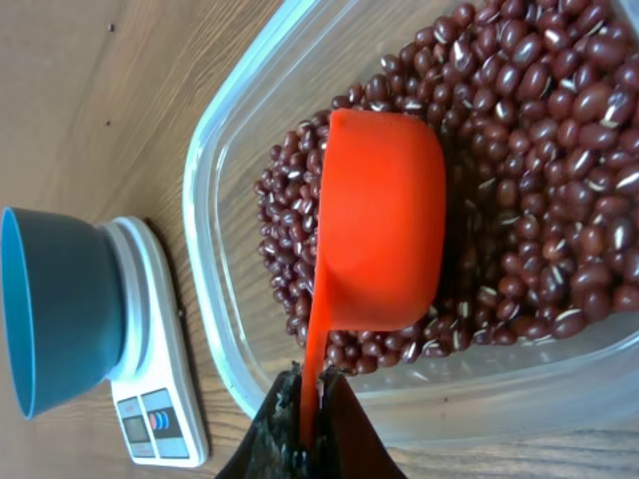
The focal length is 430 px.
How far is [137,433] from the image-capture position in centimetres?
39.5

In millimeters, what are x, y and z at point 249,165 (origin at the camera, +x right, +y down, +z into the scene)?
(-44, -47, 273)

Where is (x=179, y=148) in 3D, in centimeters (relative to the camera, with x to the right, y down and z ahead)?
(-11.2, -7.3, 34.6)

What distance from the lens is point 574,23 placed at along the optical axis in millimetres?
98

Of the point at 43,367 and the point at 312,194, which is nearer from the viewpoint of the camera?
the point at 312,194

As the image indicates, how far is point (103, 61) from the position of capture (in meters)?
0.482

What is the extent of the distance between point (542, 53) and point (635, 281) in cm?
5.7

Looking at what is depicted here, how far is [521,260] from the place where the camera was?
114 mm

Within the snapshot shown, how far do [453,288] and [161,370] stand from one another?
0.912 feet

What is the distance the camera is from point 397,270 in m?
0.105

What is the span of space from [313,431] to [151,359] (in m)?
0.314

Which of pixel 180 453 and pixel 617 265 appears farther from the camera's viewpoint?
pixel 180 453

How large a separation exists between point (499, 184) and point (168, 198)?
0.306 metres

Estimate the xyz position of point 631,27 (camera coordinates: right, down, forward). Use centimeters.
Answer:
(6.6, -4.5, 9.0)

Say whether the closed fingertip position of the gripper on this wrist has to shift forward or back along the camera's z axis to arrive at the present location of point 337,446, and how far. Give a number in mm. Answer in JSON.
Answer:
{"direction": "back", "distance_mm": 32}

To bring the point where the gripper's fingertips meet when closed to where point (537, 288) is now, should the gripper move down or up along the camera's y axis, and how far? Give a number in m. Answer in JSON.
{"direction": "up", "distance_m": 0.022}

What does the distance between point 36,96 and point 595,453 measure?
25.34 inches

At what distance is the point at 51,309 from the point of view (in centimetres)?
28.8

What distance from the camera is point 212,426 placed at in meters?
0.325

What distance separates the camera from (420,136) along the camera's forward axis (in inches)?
4.40

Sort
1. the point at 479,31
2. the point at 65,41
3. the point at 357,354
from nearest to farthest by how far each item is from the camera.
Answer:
the point at 479,31 < the point at 357,354 < the point at 65,41

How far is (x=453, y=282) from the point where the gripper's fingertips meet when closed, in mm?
55

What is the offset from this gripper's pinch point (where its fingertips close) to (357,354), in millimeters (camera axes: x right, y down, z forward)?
(12, 5, 51)

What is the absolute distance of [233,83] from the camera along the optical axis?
13.8cm

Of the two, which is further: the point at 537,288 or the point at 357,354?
the point at 357,354

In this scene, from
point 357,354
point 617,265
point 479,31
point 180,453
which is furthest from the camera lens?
point 180,453

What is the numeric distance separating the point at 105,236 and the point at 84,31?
0.826ft
